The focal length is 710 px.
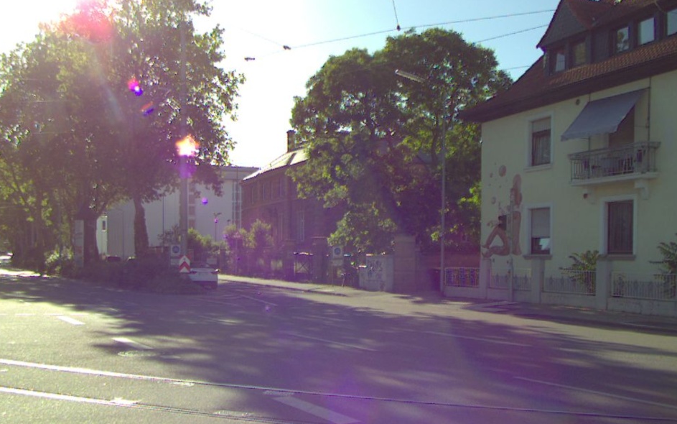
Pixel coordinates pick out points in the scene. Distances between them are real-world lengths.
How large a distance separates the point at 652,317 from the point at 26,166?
52.4 m

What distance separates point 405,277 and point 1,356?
2506cm

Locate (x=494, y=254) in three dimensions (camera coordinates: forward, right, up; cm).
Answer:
(3087, 639, -177)

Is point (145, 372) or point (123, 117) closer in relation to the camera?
point (145, 372)

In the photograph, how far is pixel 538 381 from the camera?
872 centimetres

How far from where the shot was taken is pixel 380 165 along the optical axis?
32538mm

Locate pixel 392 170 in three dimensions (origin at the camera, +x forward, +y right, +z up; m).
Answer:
(35.44, 2.49, 1.90)

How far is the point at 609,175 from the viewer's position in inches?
979

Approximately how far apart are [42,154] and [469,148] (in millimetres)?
30611

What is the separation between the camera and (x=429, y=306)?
23.1 m

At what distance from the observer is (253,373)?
869 centimetres

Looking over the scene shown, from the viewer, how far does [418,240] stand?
33.5 metres

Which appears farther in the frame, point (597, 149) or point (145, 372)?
point (597, 149)

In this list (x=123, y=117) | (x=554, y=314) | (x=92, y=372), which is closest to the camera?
(x=92, y=372)

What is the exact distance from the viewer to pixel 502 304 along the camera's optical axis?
2412 centimetres

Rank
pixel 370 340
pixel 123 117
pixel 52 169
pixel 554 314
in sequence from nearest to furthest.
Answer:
pixel 370 340, pixel 554 314, pixel 123 117, pixel 52 169

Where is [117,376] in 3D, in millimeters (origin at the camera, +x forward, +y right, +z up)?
(8087, -2621, -1871)

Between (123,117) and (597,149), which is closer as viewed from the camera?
(597,149)

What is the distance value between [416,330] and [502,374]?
5547mm

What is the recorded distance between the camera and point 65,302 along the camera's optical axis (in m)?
20.5

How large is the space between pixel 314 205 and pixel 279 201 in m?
7.32

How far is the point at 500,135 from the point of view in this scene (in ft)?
101

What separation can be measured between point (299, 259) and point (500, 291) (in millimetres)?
23539
